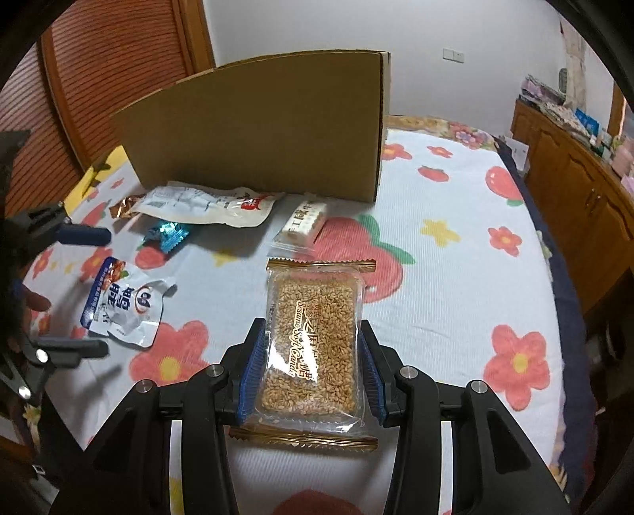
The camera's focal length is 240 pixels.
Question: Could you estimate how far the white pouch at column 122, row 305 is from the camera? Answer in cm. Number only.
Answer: 13.3

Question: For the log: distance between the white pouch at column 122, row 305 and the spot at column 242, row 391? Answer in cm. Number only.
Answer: 13.0

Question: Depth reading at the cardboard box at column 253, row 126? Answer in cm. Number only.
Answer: 16.8

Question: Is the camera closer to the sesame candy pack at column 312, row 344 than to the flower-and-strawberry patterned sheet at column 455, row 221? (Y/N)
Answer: Y

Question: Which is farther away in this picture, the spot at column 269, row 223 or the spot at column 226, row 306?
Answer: spot at column 269, row 223

